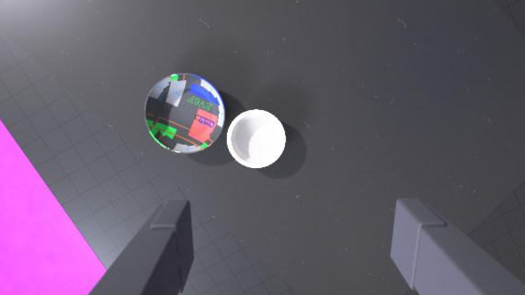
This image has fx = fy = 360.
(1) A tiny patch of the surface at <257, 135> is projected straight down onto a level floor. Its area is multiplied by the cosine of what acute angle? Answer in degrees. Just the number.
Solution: 0
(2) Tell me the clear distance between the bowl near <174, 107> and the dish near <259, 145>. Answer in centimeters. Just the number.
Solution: 0.6
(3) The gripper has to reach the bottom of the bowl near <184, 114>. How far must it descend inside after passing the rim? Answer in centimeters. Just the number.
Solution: 1.9
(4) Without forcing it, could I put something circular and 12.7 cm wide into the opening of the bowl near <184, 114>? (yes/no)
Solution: no
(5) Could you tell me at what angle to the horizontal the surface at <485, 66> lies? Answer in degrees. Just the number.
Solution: 0
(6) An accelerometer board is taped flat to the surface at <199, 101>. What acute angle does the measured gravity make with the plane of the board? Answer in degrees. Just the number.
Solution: 90
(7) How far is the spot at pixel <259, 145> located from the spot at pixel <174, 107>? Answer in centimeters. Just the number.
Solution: 10.4
